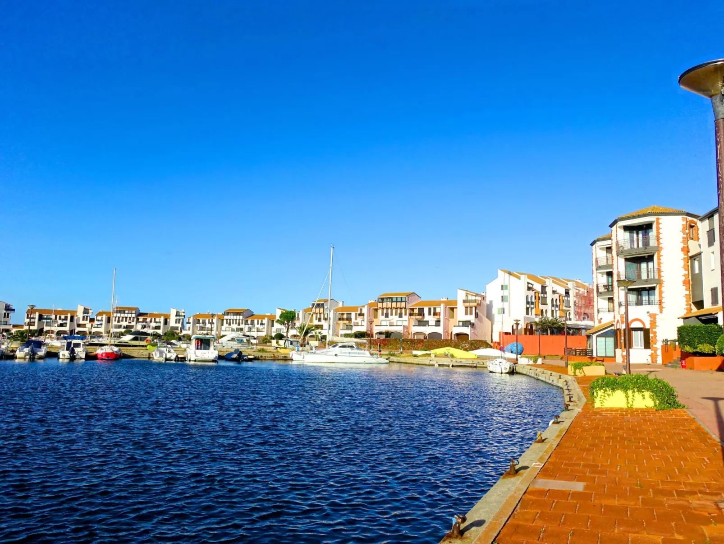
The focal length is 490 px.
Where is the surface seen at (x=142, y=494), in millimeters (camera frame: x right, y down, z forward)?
(-5711, 5787, 12719)

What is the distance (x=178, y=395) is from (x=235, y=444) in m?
17.9

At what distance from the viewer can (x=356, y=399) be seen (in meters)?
32.2

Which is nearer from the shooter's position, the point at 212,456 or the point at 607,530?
the point at 607,530

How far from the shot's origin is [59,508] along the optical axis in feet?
38.6

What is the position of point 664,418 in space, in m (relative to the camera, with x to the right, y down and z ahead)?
(10.57, 5.11, 17.08)

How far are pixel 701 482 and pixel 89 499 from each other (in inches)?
550

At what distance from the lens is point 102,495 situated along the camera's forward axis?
12.6 meters

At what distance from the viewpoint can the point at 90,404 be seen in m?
28.3

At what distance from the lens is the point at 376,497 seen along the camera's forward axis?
493 inches

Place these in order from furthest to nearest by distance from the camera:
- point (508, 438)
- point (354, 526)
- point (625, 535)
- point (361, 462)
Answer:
point (508, 438)
point (361, 462)
point (354, 526)
point (625, 535)

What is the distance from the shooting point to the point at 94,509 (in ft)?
38.3

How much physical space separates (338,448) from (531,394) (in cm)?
2083

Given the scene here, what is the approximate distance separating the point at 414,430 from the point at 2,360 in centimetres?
7519

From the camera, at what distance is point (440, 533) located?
33.4 feet

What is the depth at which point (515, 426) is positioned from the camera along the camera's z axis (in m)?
22.1

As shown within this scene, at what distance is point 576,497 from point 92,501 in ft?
36.9

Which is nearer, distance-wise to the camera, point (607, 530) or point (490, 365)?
point (607, 530)

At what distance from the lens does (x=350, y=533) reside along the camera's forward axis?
1037 cm

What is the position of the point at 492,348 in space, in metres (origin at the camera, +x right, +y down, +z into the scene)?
(20.67, 12.11, 77.62)

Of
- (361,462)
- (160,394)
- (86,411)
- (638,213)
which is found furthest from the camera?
(638,213)

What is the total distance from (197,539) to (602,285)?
178 feet

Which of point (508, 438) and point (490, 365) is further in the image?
point (490, 365)
